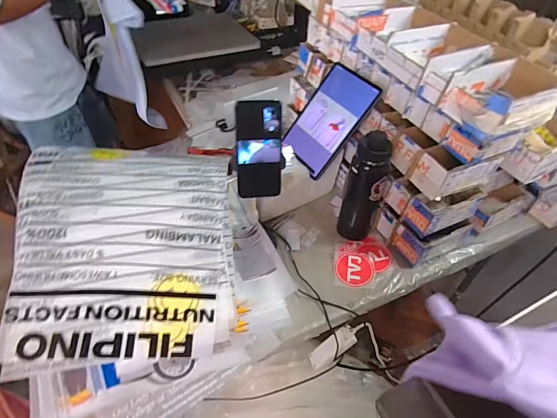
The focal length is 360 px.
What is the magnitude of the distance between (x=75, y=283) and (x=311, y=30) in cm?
88.5

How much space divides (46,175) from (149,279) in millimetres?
245

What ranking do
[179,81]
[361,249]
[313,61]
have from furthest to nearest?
[179,81] → [313,61] → [361,249]

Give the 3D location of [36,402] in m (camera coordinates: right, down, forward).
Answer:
(-0.351, 0.280, 0.532)

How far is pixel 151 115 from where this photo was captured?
152.1 cm

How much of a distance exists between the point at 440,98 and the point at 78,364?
2.287 feet

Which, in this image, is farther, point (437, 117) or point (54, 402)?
point (437, 117)

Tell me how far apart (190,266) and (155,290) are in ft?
0.189

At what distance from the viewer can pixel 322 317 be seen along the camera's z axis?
73.0 centimetres

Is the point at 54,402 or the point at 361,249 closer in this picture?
the point at 54,402

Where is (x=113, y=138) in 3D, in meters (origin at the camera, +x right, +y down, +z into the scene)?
(-0.764, -0.325, 1.703)

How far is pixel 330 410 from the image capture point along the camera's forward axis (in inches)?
40.70

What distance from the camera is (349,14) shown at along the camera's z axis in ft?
2.940

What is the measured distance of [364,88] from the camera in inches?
32.50

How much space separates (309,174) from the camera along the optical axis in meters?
0.880

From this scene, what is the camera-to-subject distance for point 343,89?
0.861m

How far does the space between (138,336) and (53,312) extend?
116mm

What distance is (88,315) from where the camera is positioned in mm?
480

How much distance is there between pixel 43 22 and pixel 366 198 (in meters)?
1.189

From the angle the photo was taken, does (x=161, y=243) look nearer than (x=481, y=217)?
Yes

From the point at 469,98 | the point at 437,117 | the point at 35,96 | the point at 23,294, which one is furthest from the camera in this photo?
the point at 35,96

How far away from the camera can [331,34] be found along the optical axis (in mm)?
948

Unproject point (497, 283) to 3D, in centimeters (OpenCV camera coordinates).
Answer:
(82.4, 27.8, 135.8)
